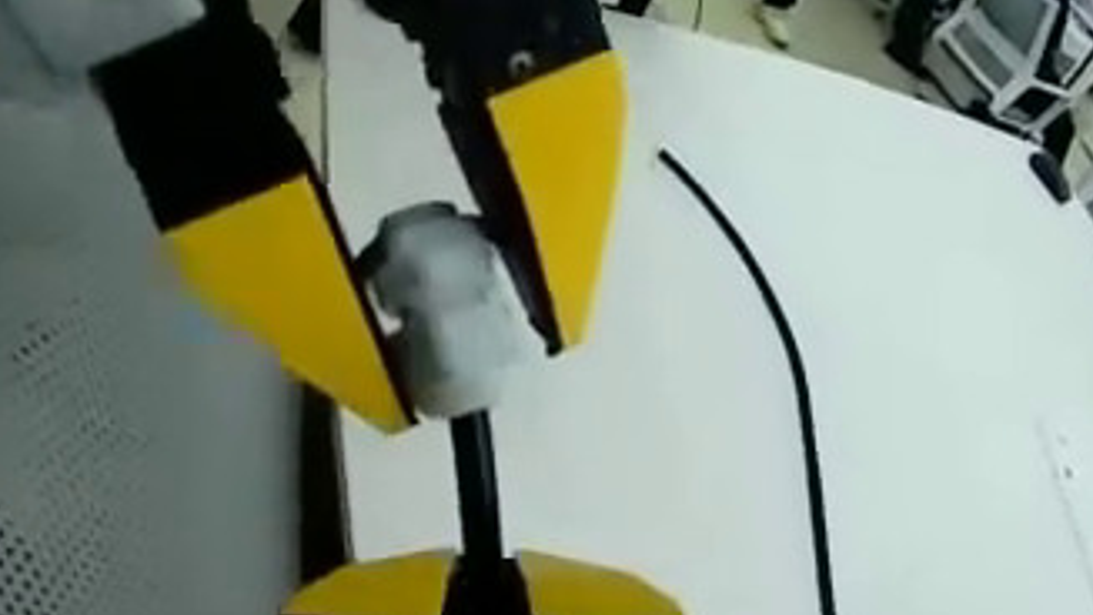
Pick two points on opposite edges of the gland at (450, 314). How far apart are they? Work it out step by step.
Physical span ≈ 3.1 cm
Edge pixels: (406, 207), (487, 405)
Apparent span = √((487 - 406)² + (405 - 207)²) = 214 px
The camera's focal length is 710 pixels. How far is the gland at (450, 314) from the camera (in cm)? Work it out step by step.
Depth = focal length × physical span / apparent span = 710 × 3.1 / 214 = 10.3 cm
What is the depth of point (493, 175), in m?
0.099
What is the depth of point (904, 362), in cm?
45.3
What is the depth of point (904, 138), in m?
0.700
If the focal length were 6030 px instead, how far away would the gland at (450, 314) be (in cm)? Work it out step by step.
Depth = focal length × physical span / apparent span = 6030 × 3.1 / 214 = 87.4 cm
